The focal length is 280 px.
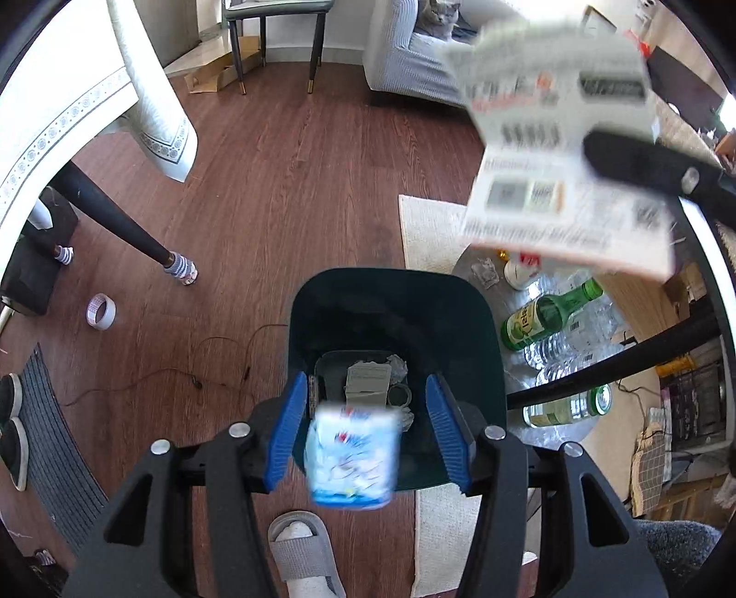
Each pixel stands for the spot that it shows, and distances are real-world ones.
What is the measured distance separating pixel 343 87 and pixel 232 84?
0.55 metres

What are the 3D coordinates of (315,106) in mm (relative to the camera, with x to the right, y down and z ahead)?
(-189, -757, 876)

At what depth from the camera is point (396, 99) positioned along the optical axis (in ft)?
3.22

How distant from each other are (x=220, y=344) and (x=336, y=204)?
43.4 centimetres

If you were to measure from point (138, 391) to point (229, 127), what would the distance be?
881 mm

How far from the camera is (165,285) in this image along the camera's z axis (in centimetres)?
53.3

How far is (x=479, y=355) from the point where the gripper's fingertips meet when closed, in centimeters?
23.7

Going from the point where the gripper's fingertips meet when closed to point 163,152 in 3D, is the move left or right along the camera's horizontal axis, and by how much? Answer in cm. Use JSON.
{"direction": "left", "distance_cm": 25.4}

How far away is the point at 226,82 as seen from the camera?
0.89 meters

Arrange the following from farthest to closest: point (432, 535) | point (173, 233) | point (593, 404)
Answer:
point (173, 233)
point (432, 535)
point (593, 404)

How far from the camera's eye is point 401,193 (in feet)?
2.41

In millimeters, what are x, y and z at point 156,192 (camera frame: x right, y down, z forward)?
(-626, -335, 628)

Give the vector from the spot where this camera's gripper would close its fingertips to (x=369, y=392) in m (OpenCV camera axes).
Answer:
(0.007, 0.118, 0.345)

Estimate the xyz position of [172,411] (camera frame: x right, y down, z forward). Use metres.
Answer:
(-0.385, 0.212, 0.440)

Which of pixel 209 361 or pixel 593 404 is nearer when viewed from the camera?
pixel 593 404

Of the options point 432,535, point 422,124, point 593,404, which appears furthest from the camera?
point 422,124

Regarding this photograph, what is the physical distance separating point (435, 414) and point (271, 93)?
1.30 meters

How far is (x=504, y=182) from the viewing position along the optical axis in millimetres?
82

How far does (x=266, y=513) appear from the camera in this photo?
15.73 inches

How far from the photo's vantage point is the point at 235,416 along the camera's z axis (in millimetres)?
464

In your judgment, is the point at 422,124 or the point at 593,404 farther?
the point at 422,124

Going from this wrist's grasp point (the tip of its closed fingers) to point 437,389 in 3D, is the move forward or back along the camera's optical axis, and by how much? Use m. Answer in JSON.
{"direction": "back", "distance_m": 0.025}

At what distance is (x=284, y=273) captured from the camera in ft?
1.94

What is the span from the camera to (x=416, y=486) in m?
0.22

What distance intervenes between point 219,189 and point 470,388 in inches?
29.80

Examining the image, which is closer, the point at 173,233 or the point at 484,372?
the point at 484,372

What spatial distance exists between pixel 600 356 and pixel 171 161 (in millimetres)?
661
